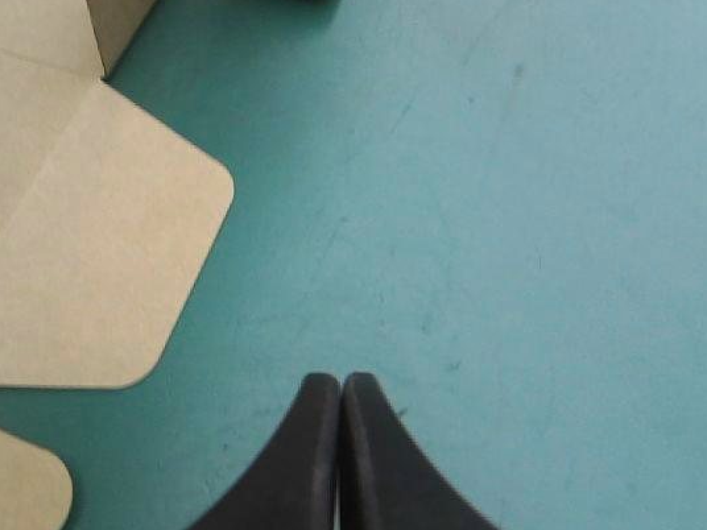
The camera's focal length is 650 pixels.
What is the depth value of the spot at [480, 419]? (Unit: centimetres) Digits only.
Answer:
29.8
Tell me if the spot at [703, 81] is nearer to the camera than 20 cm. Write 1 for yes and 0 for no.
Answer:
0
How far is the spot at [54, 207] from where the picture was taken? (Unit: centimetres) Digits only.
Answer:
32.8
Distance of the spot at [563, 277] from the lens? (Unit: centimetres) Digits only.
Answer:
33.0
